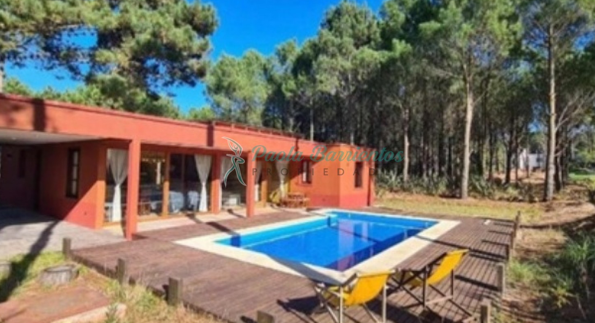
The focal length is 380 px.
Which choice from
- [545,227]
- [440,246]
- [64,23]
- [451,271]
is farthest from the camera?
[64,23]

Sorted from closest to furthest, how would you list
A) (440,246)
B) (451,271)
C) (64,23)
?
1. (451,271)
2. (440,246)
3. (64,23)

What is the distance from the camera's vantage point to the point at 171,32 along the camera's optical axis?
16270 millimetres

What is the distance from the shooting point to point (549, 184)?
17531 mm

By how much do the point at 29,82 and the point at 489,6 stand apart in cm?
2354

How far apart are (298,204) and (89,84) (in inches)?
416

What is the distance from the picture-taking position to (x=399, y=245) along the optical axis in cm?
864

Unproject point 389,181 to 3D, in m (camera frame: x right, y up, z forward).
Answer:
(5.54, -1.21, 22.33)

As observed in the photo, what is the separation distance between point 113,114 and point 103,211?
2882mm

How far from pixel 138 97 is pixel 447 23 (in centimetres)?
1420

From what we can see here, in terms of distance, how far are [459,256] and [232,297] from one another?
3.12m

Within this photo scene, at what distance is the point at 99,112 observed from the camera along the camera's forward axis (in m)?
8.44

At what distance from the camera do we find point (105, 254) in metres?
7.29

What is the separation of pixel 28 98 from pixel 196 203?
6359mm

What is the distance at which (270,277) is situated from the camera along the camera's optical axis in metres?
6.09

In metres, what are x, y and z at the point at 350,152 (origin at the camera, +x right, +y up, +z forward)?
(2.35, 0.40, 16.45)

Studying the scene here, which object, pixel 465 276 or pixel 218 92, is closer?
pixel 465 276

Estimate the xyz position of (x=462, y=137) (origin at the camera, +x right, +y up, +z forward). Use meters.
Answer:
(12.26, 1.76, 27.44)

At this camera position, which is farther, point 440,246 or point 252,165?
point 252,165

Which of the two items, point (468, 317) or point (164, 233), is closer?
point (468, 317)

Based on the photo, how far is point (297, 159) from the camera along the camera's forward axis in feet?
52.7

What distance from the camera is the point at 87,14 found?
14.8m

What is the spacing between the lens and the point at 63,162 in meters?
11.1
